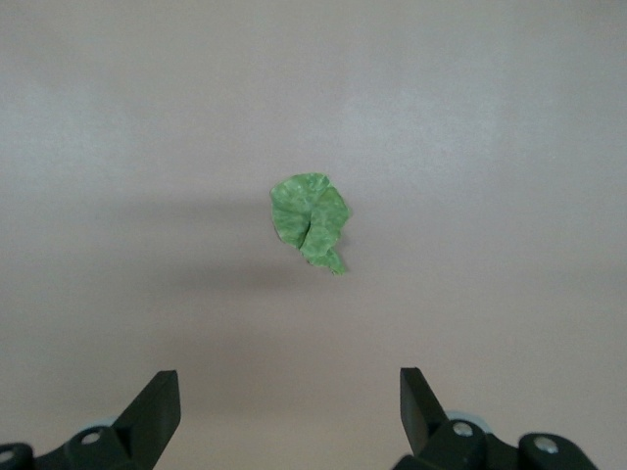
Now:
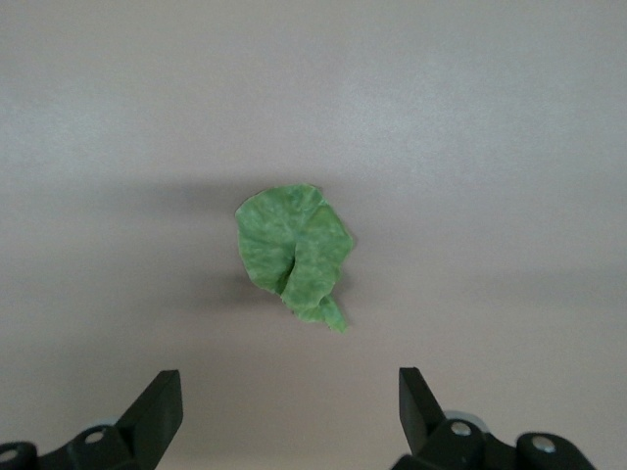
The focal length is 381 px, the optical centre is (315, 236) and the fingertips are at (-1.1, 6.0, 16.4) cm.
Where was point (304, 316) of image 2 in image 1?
[315, 263]
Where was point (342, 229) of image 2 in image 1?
[343, 203]
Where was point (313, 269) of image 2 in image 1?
[323, 229]
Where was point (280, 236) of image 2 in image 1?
[301, 207]
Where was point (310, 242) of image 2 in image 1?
[321, 211]
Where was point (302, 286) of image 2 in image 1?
[315, 241]
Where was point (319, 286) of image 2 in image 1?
[327, 240]
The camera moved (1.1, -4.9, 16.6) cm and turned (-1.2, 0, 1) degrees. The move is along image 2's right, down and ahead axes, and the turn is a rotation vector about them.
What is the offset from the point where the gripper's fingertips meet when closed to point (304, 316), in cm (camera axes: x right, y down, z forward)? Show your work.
Same point in image 1: (315, 263)
Lens distortion: small
Without the rotation = (315, 263) rotated by (1.2, 0, -1) degrees = (315, 255)
Parallax in y = 255 - 316 = -61 px
Pixels from centre = 255 - 236 = 19 px
Depth = (focal length * move down - pixels from centre * move ahead) / parallax = (381 * (-4.9) - 19 * 16.6) / (-61) = (-1866.9 - 315.4) / (-61) = -2182.3 / (-61) = 35.8 cm
Right of the camera = (x - centre x) * depth / focal length = (304 - 315) * 35.8 / 381 = -1.0 cm
Down from the camera = (y - centre y) * depth / focal length = (316 - 236) * 35.8 / 381 = 7.5 cm
From the fingertips = (right, down, depth) - fingertips = (-1.0, 7.5, 35.8) - (-1.1, 6.0, 16.4) = (0.1, 1.5, 19.4) cm
Between the fingers? no
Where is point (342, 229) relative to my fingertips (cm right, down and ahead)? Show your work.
Same point in image 1: (343, 203)
Lens distortion: small
Without the rotation = (343, 203) rotated by (1.2, 0, -1) degrees = (342, 194)
Parallax in y = 194 - 229 = -35 px
Pixels from centre = 194 - 236 = -42 px
Depth = (focal length * move down - pixels from centre * move ahead) / parallax = (381 * (-4.9) - (-42) * 16.6) / (-35) = (-1866.9 - (-697.2)) / (-35) = -1169.7 / (-35) = 33.4 cm
Right of the camera = (x - centre x) * depth / focal length = (342 - 315) * 33.4 / 381 = 2.4 cm
Down from the camera = (y - centre y) * depth / focal length = (229 - 236) * 33.4 / 381 = -0.6 cm
From the fingertips = (right, down, depth) - fingertips = (2.4, -0.6, 33.4) - (-1.1, 6.0, 16.4) = (3.5, -6.6, 17.0) cm
Between the fingers? no
